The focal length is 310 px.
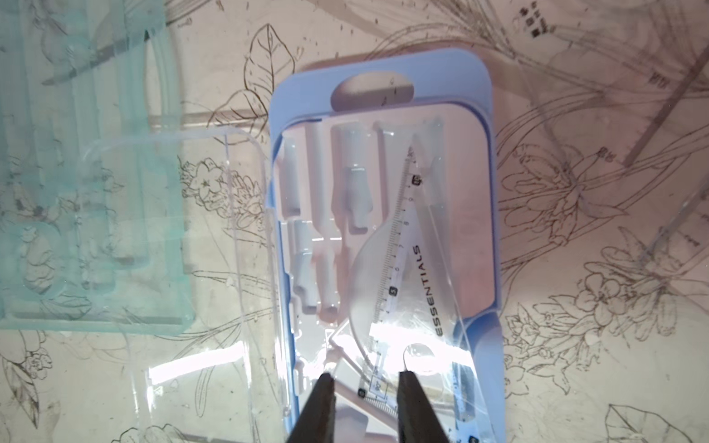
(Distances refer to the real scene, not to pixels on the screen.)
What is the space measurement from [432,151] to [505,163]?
0.039 m

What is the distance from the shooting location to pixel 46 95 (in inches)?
7.87

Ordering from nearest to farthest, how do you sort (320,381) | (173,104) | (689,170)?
1. (320,381)
2. (689,170)
3. (173,104)

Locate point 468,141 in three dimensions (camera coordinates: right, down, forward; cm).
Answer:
(4.7, -3.1, 12.4)

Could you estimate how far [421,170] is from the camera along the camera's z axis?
134 mm

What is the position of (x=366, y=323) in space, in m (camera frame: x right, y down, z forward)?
(0.006, 0.045, 0.147)

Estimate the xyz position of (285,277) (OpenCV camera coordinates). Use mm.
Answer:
(-35, 26, 157)

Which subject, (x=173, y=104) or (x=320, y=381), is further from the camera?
(x=173, y=104)

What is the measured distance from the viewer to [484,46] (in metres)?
0.139

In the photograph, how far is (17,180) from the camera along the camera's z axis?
0.212 m

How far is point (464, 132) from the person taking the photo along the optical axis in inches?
4.89

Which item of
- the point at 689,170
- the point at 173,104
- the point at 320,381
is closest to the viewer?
the point at 320,381

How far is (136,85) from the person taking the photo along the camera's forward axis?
18.3 cm

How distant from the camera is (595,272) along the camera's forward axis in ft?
0.445

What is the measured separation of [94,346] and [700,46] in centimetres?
35.6

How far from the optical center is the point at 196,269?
0.605 ft

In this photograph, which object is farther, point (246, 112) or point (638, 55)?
point (246, 112)

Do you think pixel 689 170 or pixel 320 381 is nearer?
pixel 320 381

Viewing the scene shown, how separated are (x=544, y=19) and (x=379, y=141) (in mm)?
89

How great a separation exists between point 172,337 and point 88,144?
0.404 ft

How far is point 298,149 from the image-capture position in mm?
143

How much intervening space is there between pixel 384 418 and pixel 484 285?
0.255 feet

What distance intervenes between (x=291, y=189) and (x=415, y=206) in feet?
0.194
